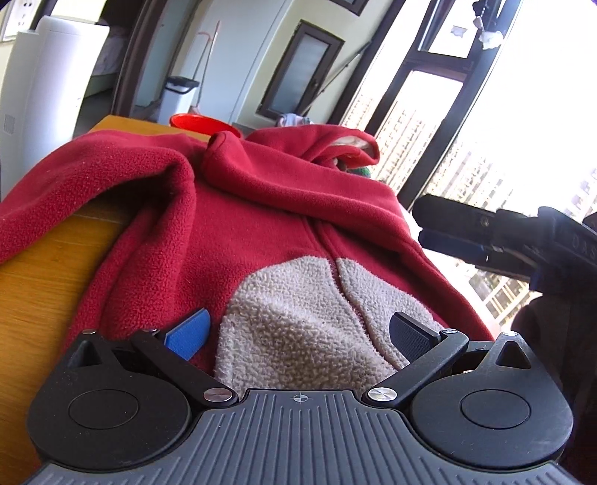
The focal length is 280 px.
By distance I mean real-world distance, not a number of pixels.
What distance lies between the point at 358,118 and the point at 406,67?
632 millimetres

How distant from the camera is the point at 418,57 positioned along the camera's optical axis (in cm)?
138.8

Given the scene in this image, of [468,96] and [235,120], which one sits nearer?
[468,96]

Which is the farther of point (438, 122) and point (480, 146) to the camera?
point (438, 122)

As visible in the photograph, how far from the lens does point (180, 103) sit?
1589 millimetres

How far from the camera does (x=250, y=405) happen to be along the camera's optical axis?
57 mm

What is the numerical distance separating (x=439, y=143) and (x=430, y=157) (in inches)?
3.72

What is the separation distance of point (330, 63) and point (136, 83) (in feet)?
5.39

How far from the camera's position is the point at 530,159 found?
31.21 inches

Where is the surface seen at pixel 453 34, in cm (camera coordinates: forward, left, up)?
(97.3, -81.1, 110.3)

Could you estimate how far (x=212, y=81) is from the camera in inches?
77.65

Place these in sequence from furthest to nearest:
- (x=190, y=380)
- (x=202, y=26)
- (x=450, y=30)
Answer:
(x=202, y=26) > (x=450, y=30) > (x=190, y=380)

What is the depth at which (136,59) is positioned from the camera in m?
1.04

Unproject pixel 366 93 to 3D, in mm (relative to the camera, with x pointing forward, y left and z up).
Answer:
(2029, -564, 1257)

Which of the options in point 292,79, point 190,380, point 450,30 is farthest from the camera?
point 292,79

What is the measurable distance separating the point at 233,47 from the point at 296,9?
640 millimetres

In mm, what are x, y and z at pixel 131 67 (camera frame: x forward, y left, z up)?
(1047, 898, 942)

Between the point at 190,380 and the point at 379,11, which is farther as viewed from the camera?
the point at 379,11

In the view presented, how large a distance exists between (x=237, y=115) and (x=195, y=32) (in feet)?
2.88

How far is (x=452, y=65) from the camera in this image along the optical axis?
1.10 m

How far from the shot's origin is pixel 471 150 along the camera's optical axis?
1084mm

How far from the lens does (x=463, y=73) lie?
1.03m

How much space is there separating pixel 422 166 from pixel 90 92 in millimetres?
2500
